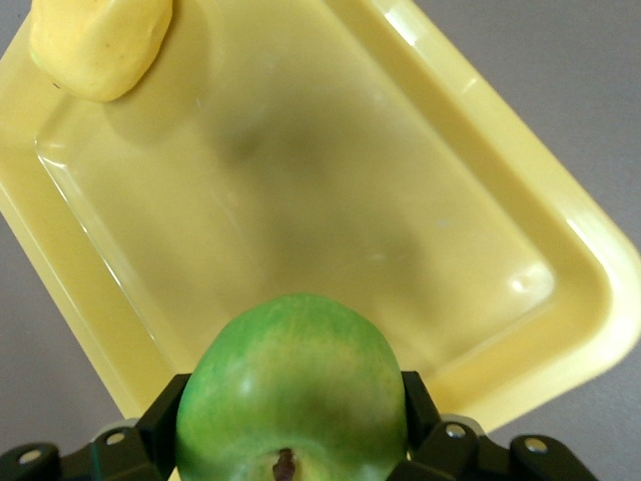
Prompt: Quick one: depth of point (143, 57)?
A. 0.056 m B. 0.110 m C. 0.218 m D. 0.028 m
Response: C

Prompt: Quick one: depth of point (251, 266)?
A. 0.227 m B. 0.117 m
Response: A

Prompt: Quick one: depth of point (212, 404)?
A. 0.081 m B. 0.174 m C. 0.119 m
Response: C

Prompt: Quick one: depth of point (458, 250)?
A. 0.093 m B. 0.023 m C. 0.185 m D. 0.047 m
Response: C

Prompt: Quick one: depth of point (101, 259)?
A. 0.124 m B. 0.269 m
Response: B

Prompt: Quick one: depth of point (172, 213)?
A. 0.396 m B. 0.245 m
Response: B

